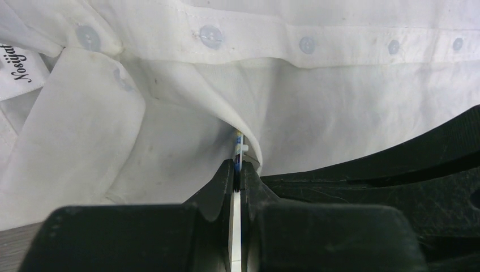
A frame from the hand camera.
the button at column 210, row 34, width
-> 0.5 inches.
